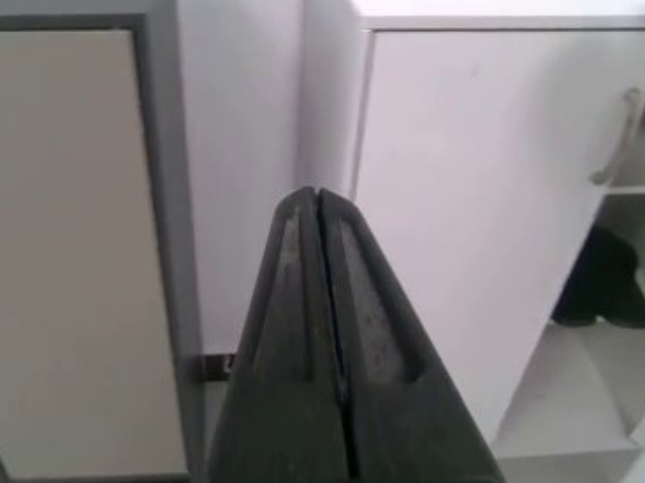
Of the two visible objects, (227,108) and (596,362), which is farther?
(596,362)

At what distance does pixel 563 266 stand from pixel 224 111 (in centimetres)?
45.2

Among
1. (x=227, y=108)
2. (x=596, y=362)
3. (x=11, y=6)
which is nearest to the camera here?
(x=11, y=6)

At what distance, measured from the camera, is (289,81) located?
75.7cm

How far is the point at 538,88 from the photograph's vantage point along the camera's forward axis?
0.492m

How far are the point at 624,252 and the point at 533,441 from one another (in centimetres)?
31.2

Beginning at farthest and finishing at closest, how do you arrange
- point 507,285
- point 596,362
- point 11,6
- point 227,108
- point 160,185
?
point 596,362
point 227,108
point 507,285
point 160,185
point 11,6

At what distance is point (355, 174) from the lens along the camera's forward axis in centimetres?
51.9

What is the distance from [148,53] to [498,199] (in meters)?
0.340

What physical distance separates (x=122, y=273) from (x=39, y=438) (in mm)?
316

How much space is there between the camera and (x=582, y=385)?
0.988 meters

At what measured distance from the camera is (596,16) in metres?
0.459

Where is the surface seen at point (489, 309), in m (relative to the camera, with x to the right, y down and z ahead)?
(0.182, 0.076, 0.667)

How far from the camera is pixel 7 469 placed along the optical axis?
0.746m

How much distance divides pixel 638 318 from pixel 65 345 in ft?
2.347

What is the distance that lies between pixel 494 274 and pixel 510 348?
5.41 inches

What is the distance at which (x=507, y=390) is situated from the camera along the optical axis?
30.50 inches

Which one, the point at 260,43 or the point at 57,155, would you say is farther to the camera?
the point at 260,43

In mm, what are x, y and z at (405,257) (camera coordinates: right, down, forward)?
(79, 15, 591)

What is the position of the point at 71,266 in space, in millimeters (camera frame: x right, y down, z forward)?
(-241, 23, 536)

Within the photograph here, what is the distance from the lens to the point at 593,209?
1.940ft

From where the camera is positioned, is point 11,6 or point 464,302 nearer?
point 11,6

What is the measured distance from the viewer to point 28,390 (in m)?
0.648
